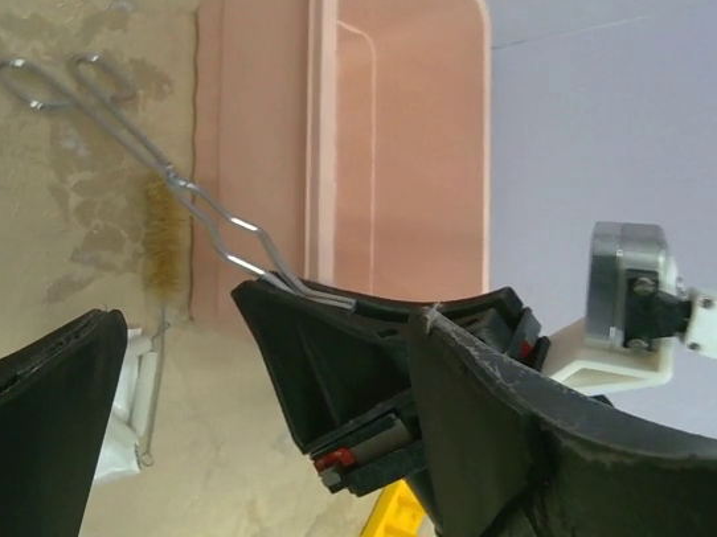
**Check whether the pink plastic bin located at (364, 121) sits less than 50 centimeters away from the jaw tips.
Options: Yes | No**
Yes

